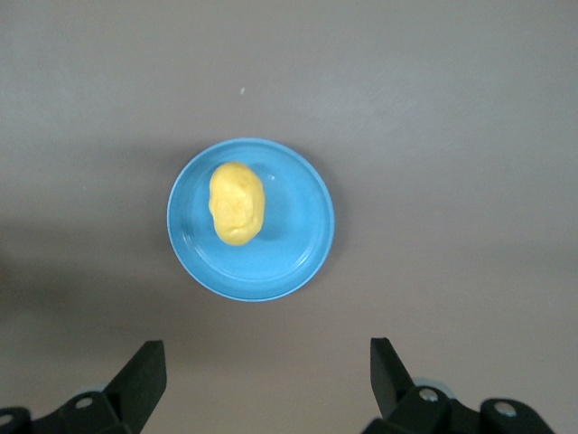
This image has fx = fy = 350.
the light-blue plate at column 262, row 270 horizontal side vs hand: left
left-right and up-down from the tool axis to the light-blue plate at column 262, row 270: 2.3 cm to the left, then 3.9 cm down
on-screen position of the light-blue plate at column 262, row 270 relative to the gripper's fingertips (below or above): above
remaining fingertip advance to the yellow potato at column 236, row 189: 22.3 cm
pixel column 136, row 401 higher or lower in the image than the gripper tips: lower
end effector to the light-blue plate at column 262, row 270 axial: 27.7 cm
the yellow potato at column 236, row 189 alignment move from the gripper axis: 4.6 cm to the left, then 6.6 cm up
